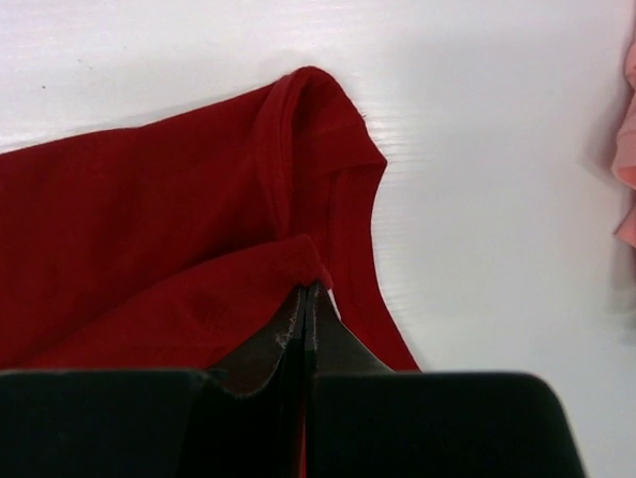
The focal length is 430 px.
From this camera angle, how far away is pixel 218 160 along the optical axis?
0.197m

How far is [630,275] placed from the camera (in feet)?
0.854

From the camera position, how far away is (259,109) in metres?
0.195

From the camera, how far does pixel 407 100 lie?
0.215 m

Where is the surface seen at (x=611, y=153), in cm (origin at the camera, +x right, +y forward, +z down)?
(16.9, 23.8, -4.9)

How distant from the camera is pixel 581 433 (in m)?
0.287

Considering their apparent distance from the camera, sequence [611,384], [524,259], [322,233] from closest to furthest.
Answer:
[322,233], [524,259], [611,384]

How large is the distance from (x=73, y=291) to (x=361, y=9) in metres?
0.194

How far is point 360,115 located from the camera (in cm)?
20.2

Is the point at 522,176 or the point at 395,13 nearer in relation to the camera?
the point at 395,13

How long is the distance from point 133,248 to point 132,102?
68 mm

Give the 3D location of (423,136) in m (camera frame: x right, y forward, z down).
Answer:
(0.055, 0.220, -0.053)

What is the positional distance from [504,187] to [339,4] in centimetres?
13.0

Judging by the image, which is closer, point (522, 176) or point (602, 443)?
point (522, 176)

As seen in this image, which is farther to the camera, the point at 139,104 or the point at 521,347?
the point at 521,347

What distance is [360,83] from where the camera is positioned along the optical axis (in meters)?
0.209

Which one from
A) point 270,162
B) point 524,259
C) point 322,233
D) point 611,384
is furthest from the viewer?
point 611,384

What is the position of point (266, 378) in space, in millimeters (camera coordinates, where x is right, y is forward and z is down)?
(-8, 70, 23)

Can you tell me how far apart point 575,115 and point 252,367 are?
0.237 meters

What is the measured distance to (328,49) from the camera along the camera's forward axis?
204mm

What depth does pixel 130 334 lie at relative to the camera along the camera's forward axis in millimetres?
205

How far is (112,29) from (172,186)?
74 mm

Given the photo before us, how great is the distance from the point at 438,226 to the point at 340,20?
11.7cm
